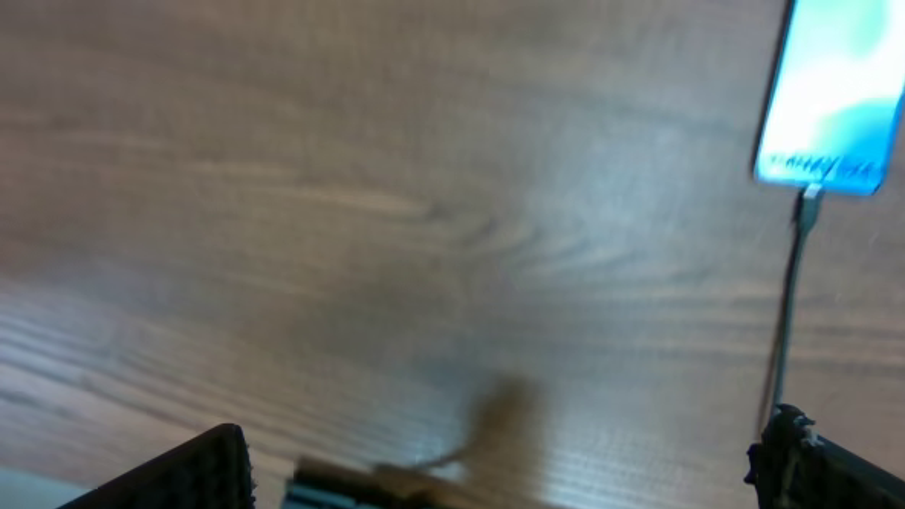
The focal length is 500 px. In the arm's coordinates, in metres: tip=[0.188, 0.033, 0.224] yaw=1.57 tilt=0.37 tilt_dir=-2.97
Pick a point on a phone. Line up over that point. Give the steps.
Phone: at (850, 46)
Where the gripper would land: (511, 296)
Error right in the image ≈ 0.200 m
Error up in the image ≈ 0.155 m
Image right, in the arm's axes = (cos(yaw), sin(yaw)) = (cos(1.57), sin(1.57)) = (0.001, 1.000)
Image up, in the arm's axes = (-sin(yaw), cos(yaw)) = (-1.000, 0.001)
Move = error right × image right + error up × image up = 0.200 × (0.001, 1.000) + 0.155 × (-1.000, 0.001) = (-0.155, 0.200) m
Goal = tip + move = (0.188, 0.033) + (-0.155, 0.200) = (0.033, 0.233) m
Length of the move = √((-0.155)² + 0.200²) = 0.253 m
Lined up before the move (within 0.02 m)? 0.253 ≥ 0.02, so no
